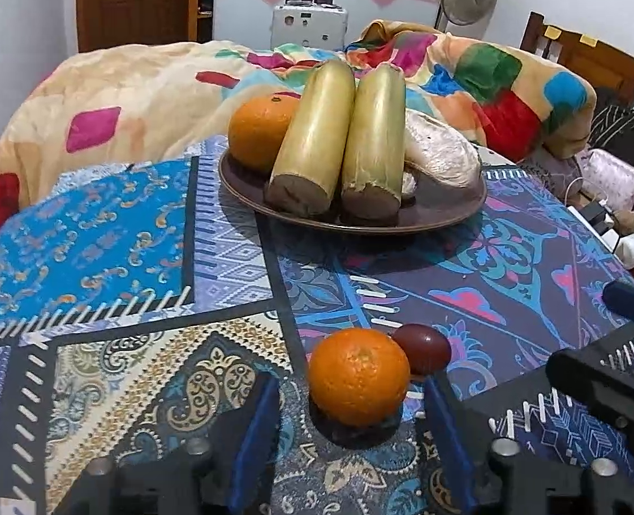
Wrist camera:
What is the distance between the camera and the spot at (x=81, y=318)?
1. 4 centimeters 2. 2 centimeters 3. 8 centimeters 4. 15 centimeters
4.
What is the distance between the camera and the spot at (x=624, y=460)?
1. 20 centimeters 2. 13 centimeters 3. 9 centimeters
3.
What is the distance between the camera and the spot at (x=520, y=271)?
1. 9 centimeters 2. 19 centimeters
2.
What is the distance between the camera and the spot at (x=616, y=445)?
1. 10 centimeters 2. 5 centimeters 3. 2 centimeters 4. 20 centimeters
1.
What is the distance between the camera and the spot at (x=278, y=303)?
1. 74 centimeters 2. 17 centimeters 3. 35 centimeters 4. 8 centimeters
2.
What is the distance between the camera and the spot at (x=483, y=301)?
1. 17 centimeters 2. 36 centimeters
1.
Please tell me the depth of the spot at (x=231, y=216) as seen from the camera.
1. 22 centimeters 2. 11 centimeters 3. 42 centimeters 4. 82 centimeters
1.
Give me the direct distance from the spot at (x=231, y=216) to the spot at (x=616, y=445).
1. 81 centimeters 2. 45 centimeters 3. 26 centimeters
3.
